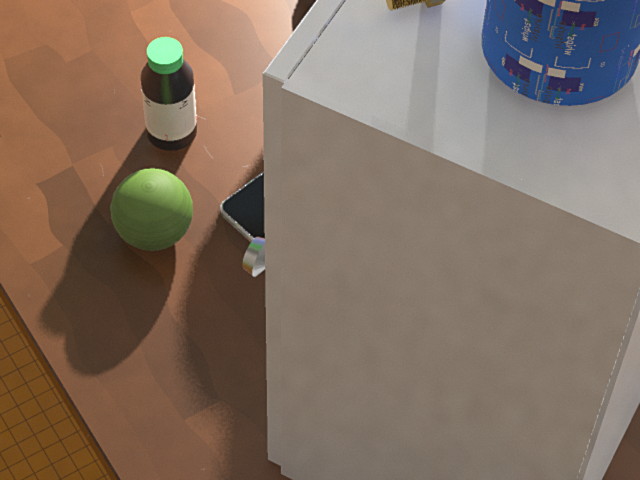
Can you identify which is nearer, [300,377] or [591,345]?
[591,345]

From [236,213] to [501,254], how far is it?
21.13 inches

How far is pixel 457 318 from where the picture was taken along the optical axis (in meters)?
1.003

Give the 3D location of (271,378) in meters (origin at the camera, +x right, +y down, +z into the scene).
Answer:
(-0.035, 0.100, 1.199)

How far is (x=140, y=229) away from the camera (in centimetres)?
137.5

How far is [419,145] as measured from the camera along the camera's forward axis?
893 millimetres

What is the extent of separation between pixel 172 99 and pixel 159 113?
0.023m

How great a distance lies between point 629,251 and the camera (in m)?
0.870

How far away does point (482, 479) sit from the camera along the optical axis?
45.03 inches

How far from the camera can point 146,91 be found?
4.684ft

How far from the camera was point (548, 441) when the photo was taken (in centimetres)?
106.0

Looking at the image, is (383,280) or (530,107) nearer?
(530,107)

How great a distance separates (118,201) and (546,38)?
1.955ft

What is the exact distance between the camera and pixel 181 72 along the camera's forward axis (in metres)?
1.417

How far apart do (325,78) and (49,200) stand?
585mm

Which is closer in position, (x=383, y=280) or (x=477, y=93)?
(x=477, y=93)

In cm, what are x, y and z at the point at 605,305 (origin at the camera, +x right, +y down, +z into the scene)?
(15.8, 3.6, 91.7)
